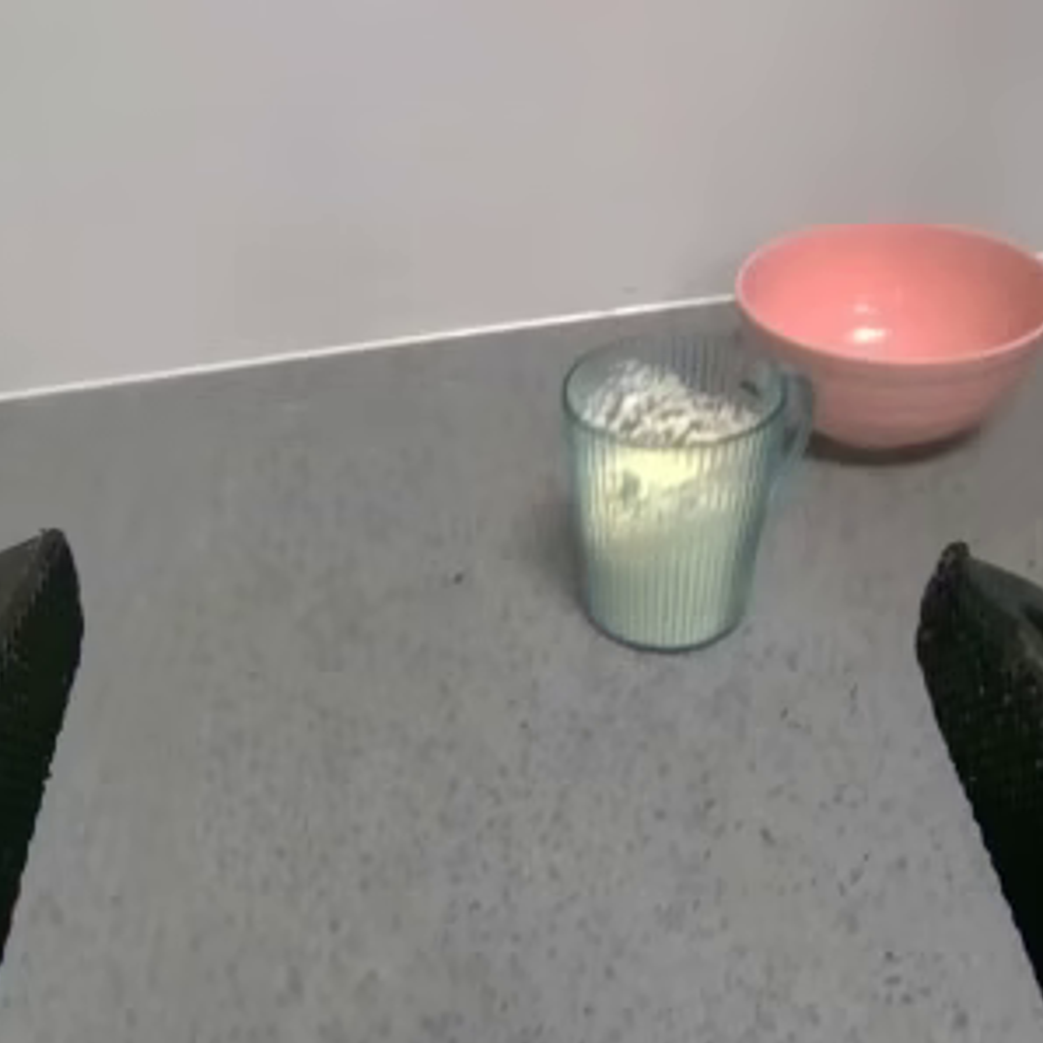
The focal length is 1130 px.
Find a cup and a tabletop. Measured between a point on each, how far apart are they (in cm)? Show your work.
Cup: pixel (673, 491), depth ≈ 41.4 cm
Tabletop: pixel (351, 806), depth ≈ 43.6 cm
Difference across the image ≈ 16.8 cm
Depth difference = 43.6 - 41.4 = 2.2 cm
Straight-line distance = √(difference across the image² + depth difference²) = √(16.8² + 2.2²) = 16.9 cm
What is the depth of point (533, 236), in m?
0.67
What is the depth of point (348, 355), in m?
0.70
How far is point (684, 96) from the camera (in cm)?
62.4
